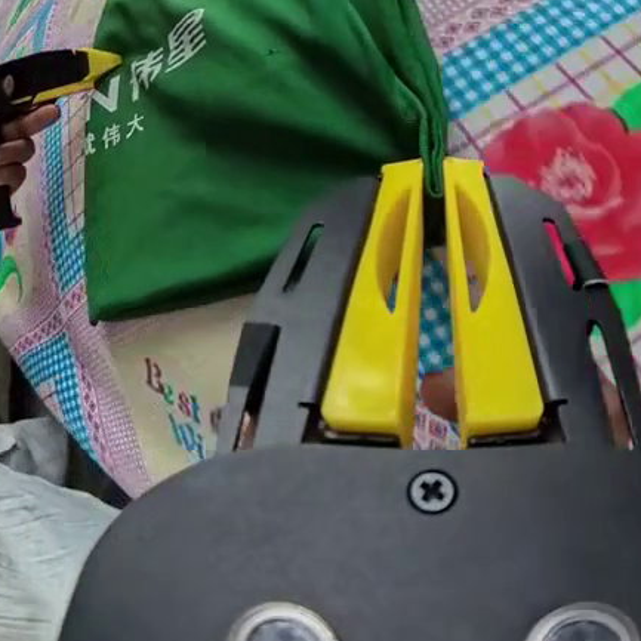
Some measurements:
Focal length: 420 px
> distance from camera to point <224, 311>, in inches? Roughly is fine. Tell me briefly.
Looking through the camera, point <224, 311> is about 12 in away.
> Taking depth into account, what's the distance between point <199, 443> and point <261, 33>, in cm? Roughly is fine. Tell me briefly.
Measured point to point, point <199, 443> and point <261, 33> are 31 cm apart.
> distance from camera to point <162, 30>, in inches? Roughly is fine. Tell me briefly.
Point <162, 30> is at a depth of 13 in.
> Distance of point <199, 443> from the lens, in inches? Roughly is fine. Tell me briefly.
Measured from the camera, point <199, 443> is 13 in away.
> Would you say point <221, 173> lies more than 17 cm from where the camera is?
Yes
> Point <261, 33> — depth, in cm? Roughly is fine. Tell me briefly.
The camera sees point <261, 33> at a depth of 26 cm.
